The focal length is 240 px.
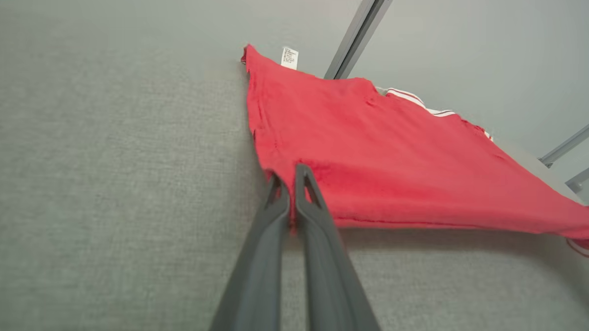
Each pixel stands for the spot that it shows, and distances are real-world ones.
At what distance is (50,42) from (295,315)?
0.31m

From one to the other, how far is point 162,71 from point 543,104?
109.7 centimetres

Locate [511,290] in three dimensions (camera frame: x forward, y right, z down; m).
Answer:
(0.188, 0.174, 0.101)

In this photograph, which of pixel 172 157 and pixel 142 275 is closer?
pixel 142 275

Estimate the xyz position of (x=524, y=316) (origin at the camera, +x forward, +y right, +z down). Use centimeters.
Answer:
(17.6, 17.5, 11.6)

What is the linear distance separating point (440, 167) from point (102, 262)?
0.28 m

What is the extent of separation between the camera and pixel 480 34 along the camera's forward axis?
584mm

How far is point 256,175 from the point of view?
0.18 meters

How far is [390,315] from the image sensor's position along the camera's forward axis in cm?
14.4

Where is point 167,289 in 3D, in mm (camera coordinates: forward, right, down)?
(117, -61, 59)

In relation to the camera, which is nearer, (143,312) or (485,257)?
(143,312)

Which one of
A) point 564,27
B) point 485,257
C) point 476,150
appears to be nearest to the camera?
point 485,257

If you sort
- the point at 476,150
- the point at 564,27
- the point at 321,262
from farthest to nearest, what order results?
the point at 564,27
the point at 476,150
the point at 321,262

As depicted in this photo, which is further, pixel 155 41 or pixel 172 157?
pixel 155 41

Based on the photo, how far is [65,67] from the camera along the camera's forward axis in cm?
19.4

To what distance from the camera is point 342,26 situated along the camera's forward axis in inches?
21.77

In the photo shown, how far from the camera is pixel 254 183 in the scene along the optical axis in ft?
0.57

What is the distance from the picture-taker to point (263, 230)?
7.2 cm

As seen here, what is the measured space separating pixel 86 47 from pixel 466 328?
0.39m

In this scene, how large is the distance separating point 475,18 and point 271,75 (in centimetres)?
60.7

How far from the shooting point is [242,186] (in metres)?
0.17

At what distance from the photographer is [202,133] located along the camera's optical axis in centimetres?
19.0

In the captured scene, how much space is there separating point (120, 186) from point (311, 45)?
21.73 inches
